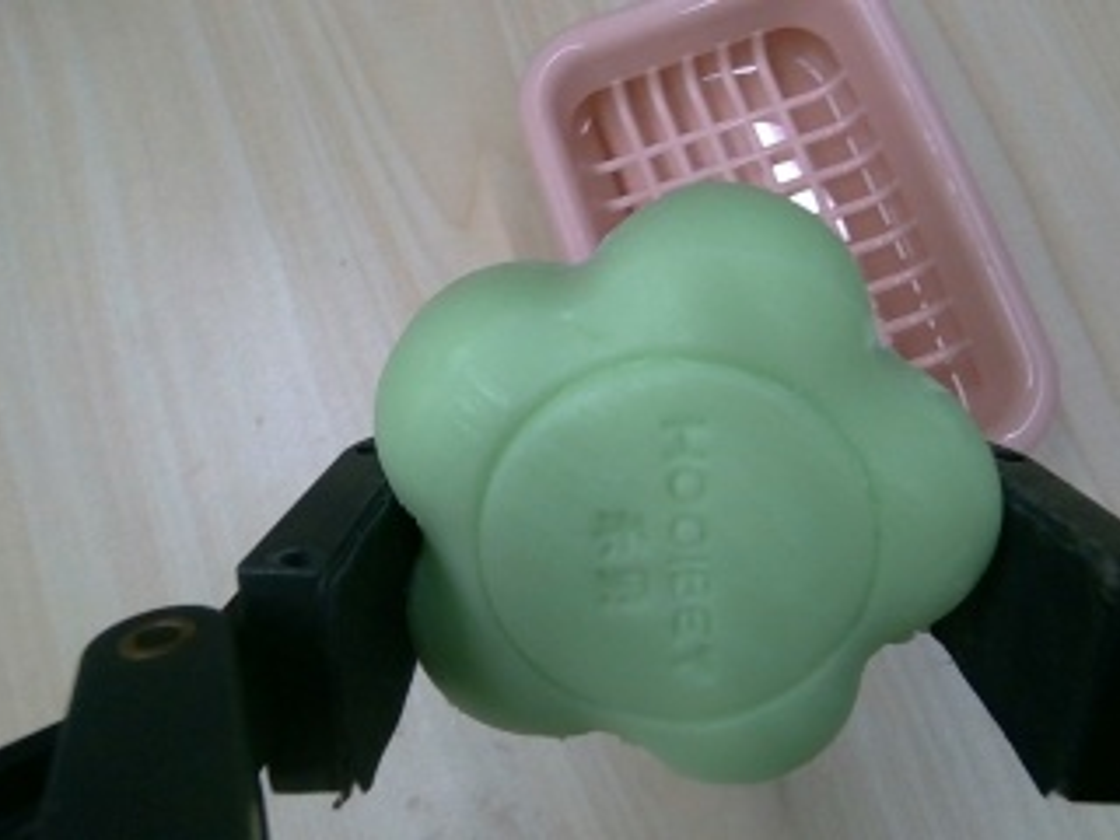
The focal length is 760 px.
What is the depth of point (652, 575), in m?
0.07
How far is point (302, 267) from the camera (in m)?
0.20
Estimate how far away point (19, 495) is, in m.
0.19
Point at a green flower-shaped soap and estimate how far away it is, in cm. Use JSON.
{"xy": [698, 484], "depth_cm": 6.8}
